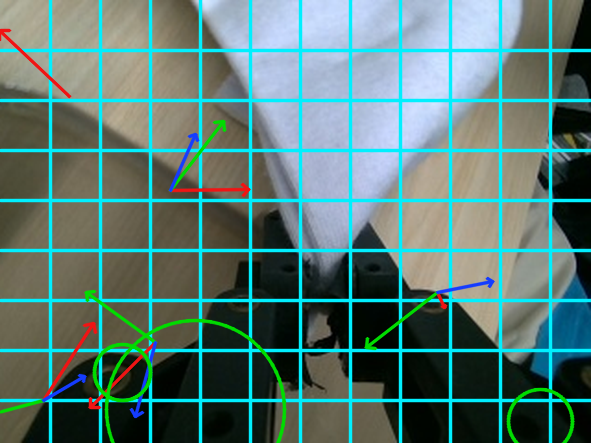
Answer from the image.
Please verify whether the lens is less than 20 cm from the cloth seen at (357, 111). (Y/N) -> Y
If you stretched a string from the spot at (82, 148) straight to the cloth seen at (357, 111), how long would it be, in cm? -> 8.2 cm
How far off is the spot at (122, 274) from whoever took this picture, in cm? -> 11.8 cm
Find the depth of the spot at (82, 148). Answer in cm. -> 11.8 cm
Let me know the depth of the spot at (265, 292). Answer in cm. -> 7.4 cm
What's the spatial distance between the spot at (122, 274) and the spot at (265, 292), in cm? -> 6.3 cm
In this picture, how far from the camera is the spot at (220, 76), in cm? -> 14.4 cm
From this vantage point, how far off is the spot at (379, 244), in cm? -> 9.3 cm
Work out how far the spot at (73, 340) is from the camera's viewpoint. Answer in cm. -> 10.9 cm
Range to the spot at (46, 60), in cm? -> 11.8 cm
